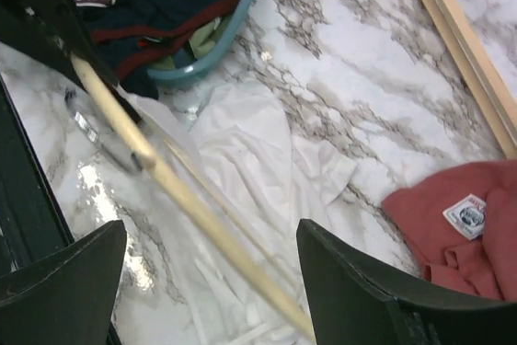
Tell me whether the cloth seen at (x=456, y=219) sits left of the fingers. (Y/N)
Answer: N.
Quick sanity check: is the blue tub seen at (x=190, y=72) closer than 0.13m to the end effector tips? (Y/N)
Answer: N.
Robot, how far forward along the tool axis is the cloth seen at (x=456, y=219) from your fingertips?
Answer: About 0.130m.
